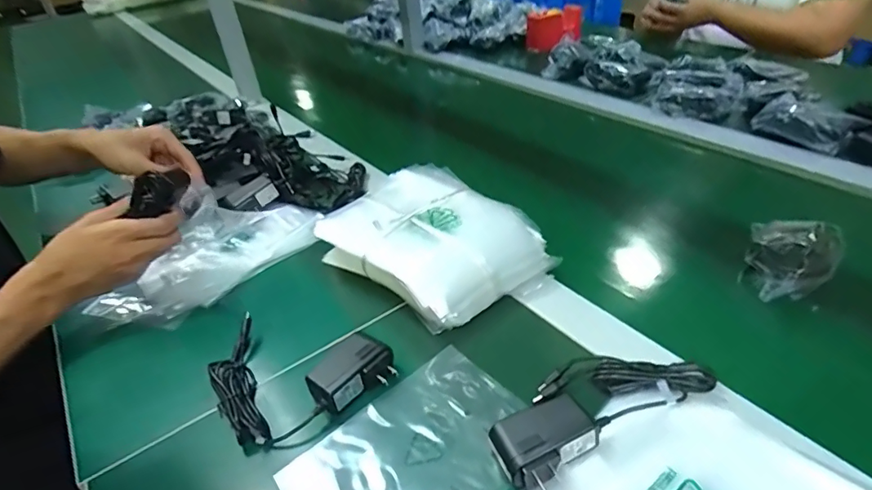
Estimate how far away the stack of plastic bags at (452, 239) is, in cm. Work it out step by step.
Opposite edges: (314, 229), (559, 261)
Actual size ≈ 27.6 cm
Size in the image = √((559 − 314)² + (261 − 229)²) = 247 px
Focal length ≈ 510 px
Depth = focal length × actual size ÷ size in the image = 510 × 27.6 ÷ 247 = 57.0 cm
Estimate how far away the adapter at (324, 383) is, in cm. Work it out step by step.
Opposite edges: (208, 374), (397, 374)
Actual size ≈ 17.8 cm
Size in the image = 397 − 208 = 189 px
Depth = focal length × actual size ÷ size in the image = 510 × 17.8 ÷ 189 = 48.0 cm
